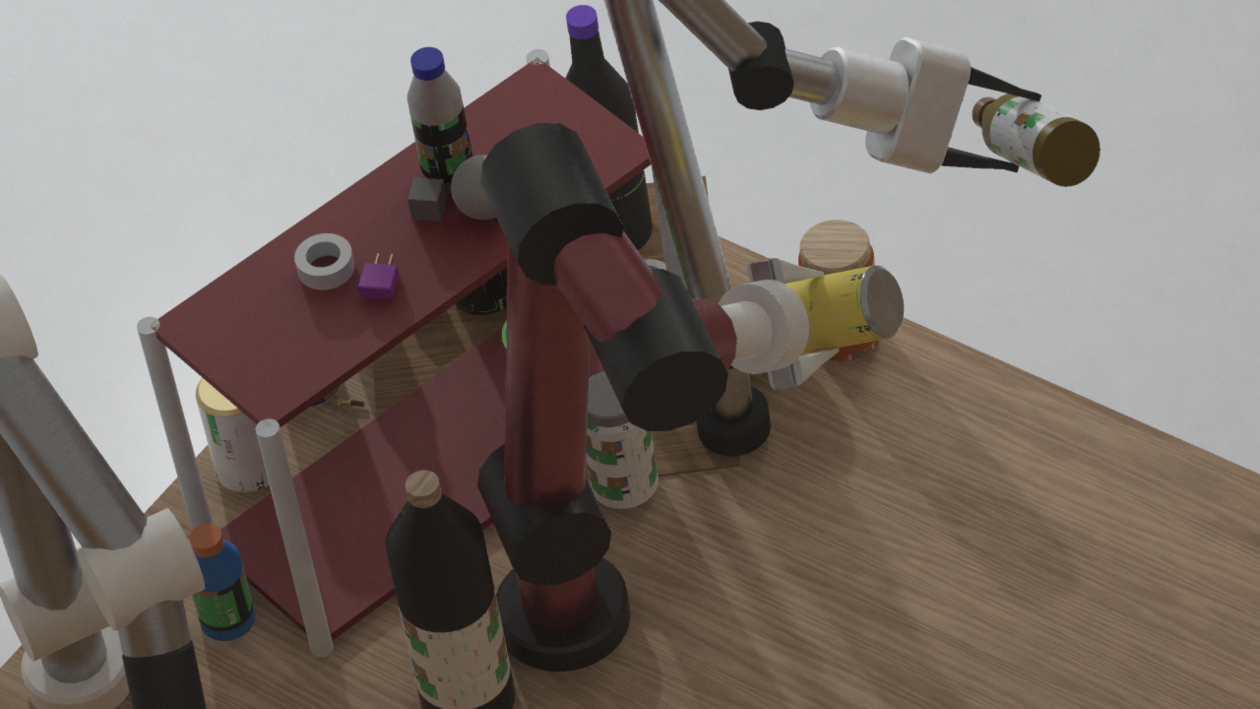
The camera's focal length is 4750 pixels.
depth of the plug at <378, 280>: 4.29 metres
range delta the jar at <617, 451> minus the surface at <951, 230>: -1.37 metres
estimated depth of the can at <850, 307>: 4.20 metres
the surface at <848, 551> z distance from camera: 4.46 metres
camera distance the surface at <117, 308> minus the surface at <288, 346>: 1.60 metres
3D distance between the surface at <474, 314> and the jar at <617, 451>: 0.31 metres
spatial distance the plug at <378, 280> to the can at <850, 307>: 0.43 metres
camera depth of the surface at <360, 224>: 4.36 metres
